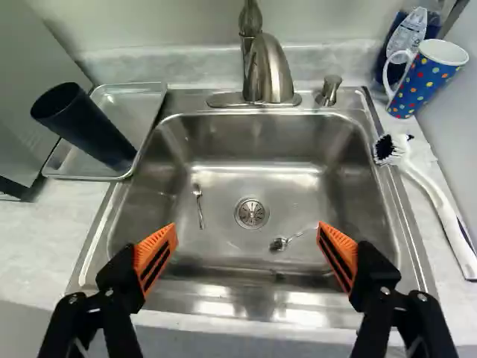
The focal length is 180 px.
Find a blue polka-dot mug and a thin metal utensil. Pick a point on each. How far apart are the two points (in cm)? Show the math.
Blue polka-dot mug: pixel (440, 59), depth ≈ 30.7 cm
Thin metal utensil: pixel (196, 189), depth ≈ 60.8 cm
Offset across the image ≈ 57.5 cm
Depth offset = 60.8 − 30.7 = 30.1 cm
Total distance = √(offset across the image² + depth offset²) = √(57.5² + 30.1²) = 64.9 cm
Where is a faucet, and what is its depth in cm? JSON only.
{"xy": [267, 74], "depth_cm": 24.1}
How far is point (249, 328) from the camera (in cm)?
27.7
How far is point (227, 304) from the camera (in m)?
0.291
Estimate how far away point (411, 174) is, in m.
0.350
